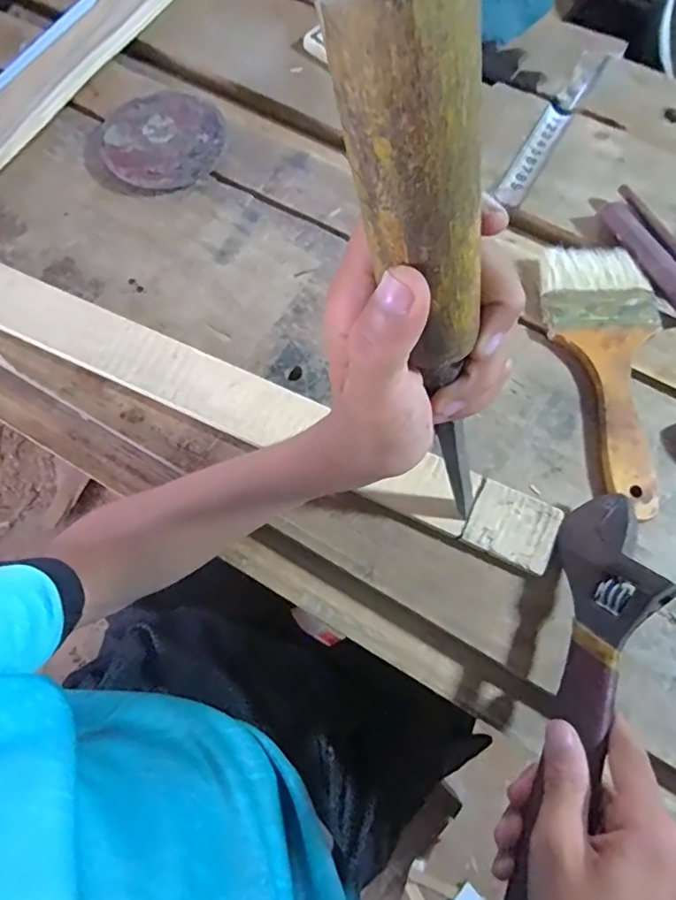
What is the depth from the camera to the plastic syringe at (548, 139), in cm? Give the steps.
Opposite edges: (602, 55), (500, 204)
Real size parallel to the image plane ≈ 14.5 cm
Apparent size = √((602 − 500)² + (204 − 55)²) = 181 px
Focal length ≈ 530 px
Distance from the camera = focal length × real size ÷ apparent size = 530 × 14.5 ÷ 181 = 42.5 cm
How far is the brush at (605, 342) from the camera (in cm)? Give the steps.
Opposite edges: (605, 248), (605, 490)
Real size parallel to the image plane ≈ 15.5 cm
Apparent size = 490 − 248 = 242 px
Distance from the camera = focal length × real size ÷ apparent size = 530 × 15.5 ÷ 242 = 33.9 cm
